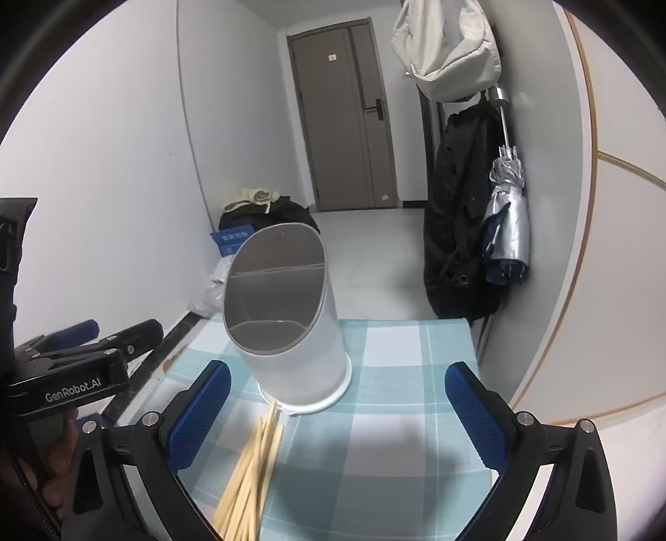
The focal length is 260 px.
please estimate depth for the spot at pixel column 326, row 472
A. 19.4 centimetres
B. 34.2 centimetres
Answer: A. 19.4 centimetres
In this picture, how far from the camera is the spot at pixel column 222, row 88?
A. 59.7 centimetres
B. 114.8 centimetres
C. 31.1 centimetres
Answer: B. 114.8 centimetres
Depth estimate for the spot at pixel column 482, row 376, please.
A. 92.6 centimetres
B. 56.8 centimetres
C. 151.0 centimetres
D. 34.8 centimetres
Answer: B. 56.8 centimetres
